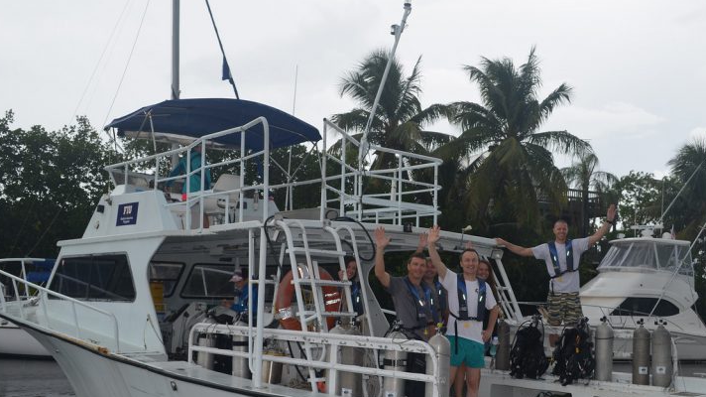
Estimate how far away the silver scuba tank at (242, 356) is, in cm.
688.7
